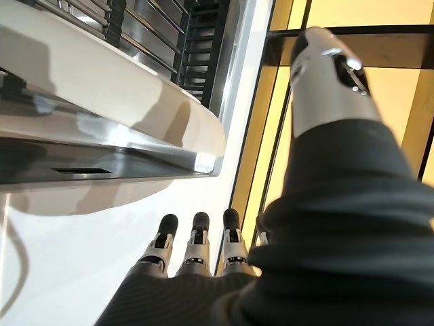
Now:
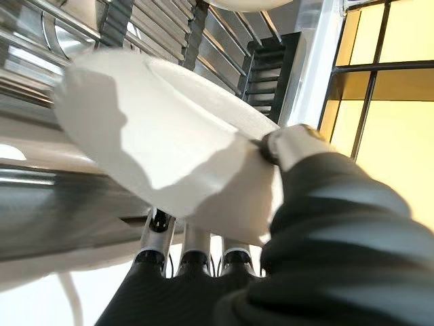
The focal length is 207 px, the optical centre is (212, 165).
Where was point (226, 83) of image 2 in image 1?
[163, 41]
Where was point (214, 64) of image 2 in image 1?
[148, 18]
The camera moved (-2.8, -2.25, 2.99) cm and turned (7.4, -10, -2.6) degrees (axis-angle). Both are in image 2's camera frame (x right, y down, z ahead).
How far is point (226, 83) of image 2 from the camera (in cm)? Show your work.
In image 1: (163, 41)
Lens distortion: small
Without the rotation = (163, 41) rotated by (-7.4, 10, 2.6) degrees = (207, 76)
Parallax in x = 207 - 226 = -19 px
Pixels from centre = 207 - 212 = -5 px
Depth = (focal length * move right - pixels from centre * move ahead) / parallax = (207 * (-2.8) - (-5) * 2.99) / (-19) = (-579.6 - (-14.95)) / (-19) = -564.65 / (-19) = 29.7 cm
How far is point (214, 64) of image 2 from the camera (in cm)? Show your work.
In image 1: (148, 18)
Lens distortion: small
Without the rotation = (148, 18) rotated by (-7.4, 10, 2.6) degrees = (195, 57)
Parallax in x = 195 - 214 = -19 px
Pixels from centre = 195 - 212 = -17 px
Depth = (focal length * move right - pixels from centre * move ahead) / parallax = (207 * (-2.8) - (-17) * 2.99) / (-19) = (-579.6 - (-50.83)) / (-19) = -528.77 / (-19) = 27.8 cm
